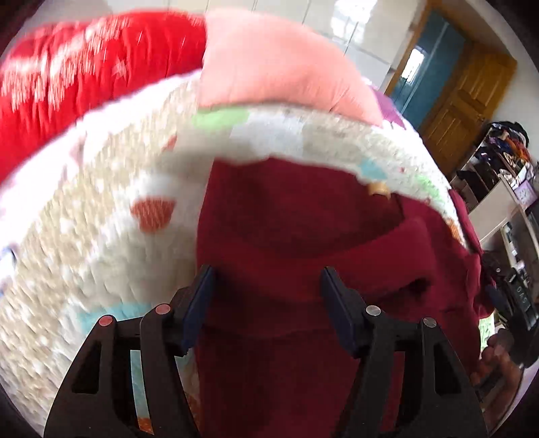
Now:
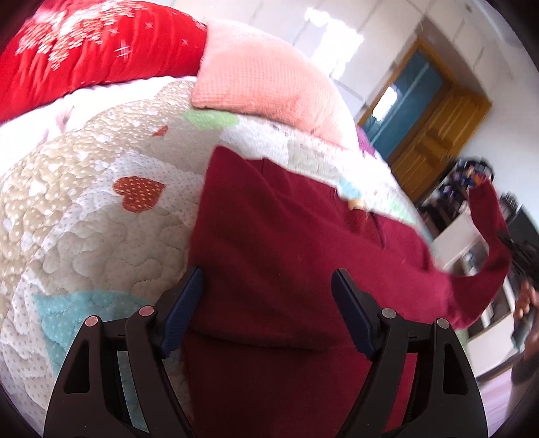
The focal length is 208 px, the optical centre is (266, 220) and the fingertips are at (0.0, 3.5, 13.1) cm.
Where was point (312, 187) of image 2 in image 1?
[326, 179]
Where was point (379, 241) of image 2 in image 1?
[398, 227]
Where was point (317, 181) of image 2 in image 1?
[333, 169]
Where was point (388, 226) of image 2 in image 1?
[410, 209]
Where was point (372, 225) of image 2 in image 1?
[394, 210]
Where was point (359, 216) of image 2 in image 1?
[379, 202]
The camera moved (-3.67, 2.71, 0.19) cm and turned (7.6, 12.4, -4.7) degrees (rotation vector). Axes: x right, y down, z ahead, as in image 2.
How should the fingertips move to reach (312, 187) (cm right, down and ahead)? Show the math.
Match in image 1: (326, 179)
Lens distortion: small
Without the rotation = (326, 179) rotated by (-7.6, -12.4, 4.7) degrees = (281, 211)
Disparity in x = 281 - 312 = -31 px
Pixels from centre = 281 - 266 = 15 px
Depth = (focal length * move right - pixels from centre * move ahead) / disparity = (208 * (-3.67) - 15 * 0.19) / (-31) = (-763.36 - 2.85) / (-31) = -766.21 / (-31) = 24.7 cm
Right of the camera: about 5.7 cm
Down from the camera: about -4.0 cm
From the fingertips = (right, down, depth) - fingertips = (5.7, -4.0, 24.7) - (0.0, 3.5, 13.1) = (5.7, -7.5, 11.6) cm
If I closed now, would that point be between the fingertips? no
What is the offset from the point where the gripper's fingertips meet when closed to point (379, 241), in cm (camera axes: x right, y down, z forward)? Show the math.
Match in image 1: (398, 227)
Lens distortion: too large to triangulate
Estimated depth: about 25.1 cm
Right of the camera: about 15.4 cm
Down from the camera: about 2.8 cm
From the fingertips = (right, down, depth) - fingertips = (15.4, 2.8, 25.1) - (0.0, 3.5, 13.1) = (15.4, -0.7, 12.0) cm
If I closed now, would that point be between the fingertips? no
